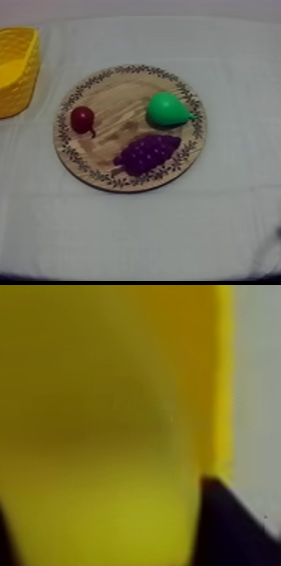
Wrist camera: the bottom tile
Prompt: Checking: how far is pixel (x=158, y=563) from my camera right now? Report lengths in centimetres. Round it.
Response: Around 12 centimetres

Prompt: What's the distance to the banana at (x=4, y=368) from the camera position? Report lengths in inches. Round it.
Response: Around 4 inches

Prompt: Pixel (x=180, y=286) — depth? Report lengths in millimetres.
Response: Around 338 millimetres

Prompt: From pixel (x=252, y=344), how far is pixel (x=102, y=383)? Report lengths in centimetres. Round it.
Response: Around 34 centimetres

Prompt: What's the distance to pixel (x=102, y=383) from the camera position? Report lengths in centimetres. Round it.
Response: Around 11 centimetres

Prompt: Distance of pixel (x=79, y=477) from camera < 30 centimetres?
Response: Yep

